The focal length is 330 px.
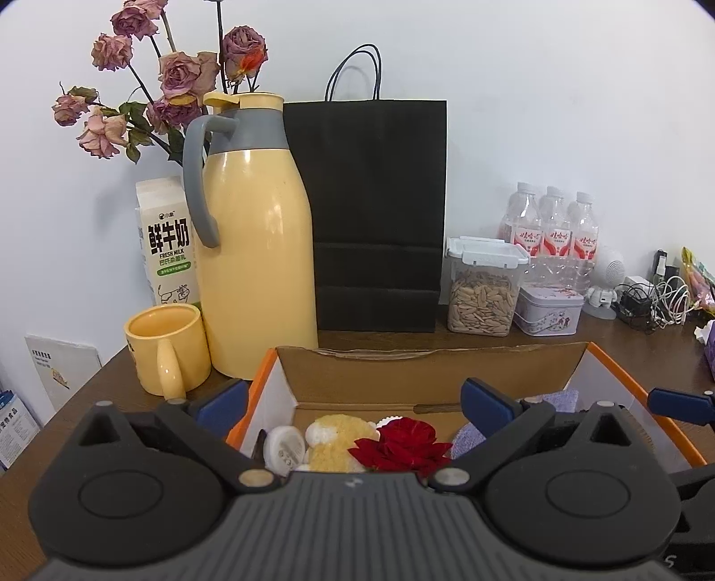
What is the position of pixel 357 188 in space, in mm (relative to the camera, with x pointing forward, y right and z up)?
(436, 3, 150)

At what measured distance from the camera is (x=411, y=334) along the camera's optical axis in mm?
486

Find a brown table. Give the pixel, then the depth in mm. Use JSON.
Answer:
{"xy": [81, 402], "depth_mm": 289}

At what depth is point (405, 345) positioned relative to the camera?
1.515ft

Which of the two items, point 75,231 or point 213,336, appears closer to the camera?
point 213,336

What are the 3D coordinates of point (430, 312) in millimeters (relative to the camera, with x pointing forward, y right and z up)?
(480, 110, -19)

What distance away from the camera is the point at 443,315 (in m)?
0.53

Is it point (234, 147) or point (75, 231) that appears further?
point (75, 231)

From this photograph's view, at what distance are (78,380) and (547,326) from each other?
47.06 inches

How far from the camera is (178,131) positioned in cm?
39.7

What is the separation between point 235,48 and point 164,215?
238 millimetres

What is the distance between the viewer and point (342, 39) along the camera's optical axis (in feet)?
1.45

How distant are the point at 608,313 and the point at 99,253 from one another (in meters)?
1.11

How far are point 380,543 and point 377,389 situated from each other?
277 mm

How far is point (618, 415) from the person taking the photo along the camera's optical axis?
0.07 meters

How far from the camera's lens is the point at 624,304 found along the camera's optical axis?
52.2 cm

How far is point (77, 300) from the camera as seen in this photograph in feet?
2.13

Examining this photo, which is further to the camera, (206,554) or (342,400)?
(342,400)
